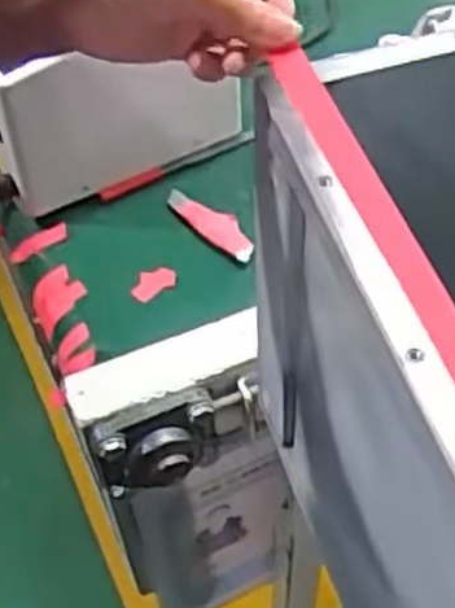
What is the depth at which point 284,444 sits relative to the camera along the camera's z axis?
0.667 m

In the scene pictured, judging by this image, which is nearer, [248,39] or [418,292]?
[418,292]

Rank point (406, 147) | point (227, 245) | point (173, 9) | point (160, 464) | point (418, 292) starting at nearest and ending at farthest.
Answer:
point (418, 292), point (173, 9), point (406, 147), point (160, 464), point (227, 245)

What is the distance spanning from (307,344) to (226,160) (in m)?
0.373

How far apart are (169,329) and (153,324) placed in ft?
0.050

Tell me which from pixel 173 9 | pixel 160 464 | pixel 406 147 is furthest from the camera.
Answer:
pixel 160 464

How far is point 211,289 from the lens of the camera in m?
0.765

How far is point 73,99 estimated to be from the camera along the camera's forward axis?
730 mm

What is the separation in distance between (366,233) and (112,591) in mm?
1101

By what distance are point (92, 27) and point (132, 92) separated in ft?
1.085

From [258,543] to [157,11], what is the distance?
0.630m

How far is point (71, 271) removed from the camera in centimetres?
77.1

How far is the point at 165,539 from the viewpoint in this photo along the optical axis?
0.843m

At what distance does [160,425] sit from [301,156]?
0.328 m

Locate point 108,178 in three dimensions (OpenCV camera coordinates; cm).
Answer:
(-9.7, -10.3, 80.6)

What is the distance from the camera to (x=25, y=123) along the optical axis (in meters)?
0.734

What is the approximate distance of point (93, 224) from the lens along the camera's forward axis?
0.802 meters

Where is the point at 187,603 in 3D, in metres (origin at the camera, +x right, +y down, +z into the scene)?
(-0.040, 0.303, 0.959)

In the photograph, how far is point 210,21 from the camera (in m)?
0.424

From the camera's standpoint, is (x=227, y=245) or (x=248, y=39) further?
(x=227, y=245)

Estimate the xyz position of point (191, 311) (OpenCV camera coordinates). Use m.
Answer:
(-0.027, 0.007, 0.752)

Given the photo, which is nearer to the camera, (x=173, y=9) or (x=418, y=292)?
(x=418, y=292)

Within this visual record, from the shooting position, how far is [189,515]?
834 millimetres
